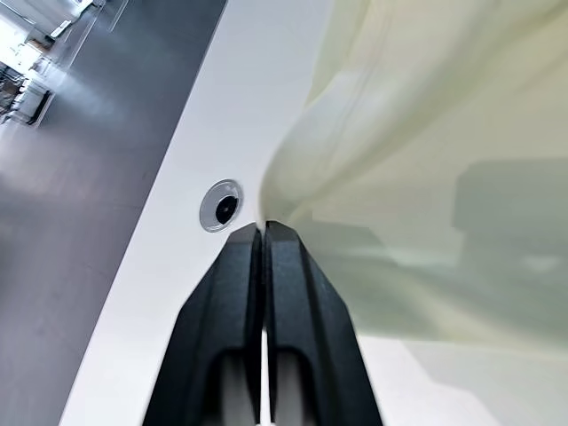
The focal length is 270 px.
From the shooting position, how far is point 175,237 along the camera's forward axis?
0.32 meters

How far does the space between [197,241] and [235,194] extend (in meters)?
0.07

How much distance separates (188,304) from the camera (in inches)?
2.51

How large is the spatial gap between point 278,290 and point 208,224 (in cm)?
24.4

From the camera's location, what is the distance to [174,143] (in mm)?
406

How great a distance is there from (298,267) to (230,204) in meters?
0.23

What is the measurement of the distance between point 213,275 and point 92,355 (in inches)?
14.42

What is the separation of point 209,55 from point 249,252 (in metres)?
0.49

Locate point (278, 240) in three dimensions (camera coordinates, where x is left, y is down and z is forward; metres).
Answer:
(0.002, 0.004, 0.075)

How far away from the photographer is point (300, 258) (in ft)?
0.23

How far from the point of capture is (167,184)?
1.227 ft

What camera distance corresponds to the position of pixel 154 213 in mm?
365

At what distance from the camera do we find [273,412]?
0.07 meters

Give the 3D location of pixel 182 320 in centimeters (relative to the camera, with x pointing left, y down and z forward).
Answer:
(2.3, 2.2, 6.2)

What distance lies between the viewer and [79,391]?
0.32 meters

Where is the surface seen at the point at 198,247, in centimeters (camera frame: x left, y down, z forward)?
(9.2, 2.3, 28.8)

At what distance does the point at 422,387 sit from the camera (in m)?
0.14
